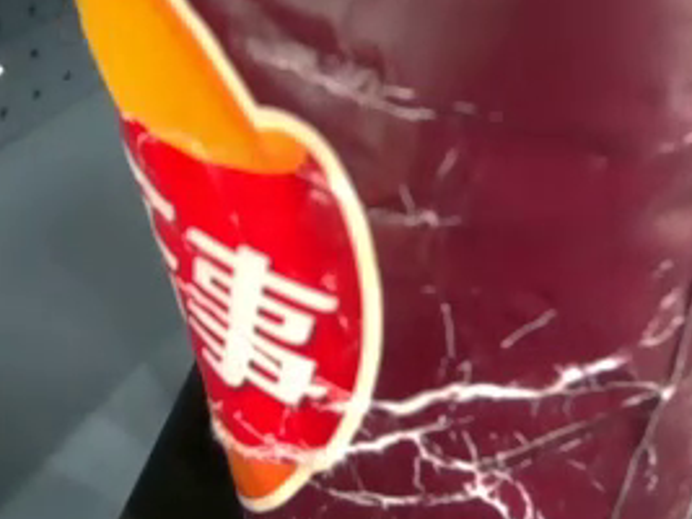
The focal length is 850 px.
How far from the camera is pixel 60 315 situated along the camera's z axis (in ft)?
1.214

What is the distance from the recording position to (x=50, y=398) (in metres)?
0.332

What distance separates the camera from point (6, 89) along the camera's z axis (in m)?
0.452

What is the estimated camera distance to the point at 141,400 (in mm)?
340

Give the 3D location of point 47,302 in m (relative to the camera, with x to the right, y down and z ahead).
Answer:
(-0.129, 0.019, 0.375)

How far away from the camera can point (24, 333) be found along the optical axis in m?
0.358

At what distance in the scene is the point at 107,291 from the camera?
387 mm

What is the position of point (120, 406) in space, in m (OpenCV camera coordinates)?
(-0.087, 0.057, 0.335)

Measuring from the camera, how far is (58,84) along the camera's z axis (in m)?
0.485

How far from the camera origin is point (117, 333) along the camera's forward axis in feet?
1.204

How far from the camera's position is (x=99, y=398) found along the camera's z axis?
1.103 feet
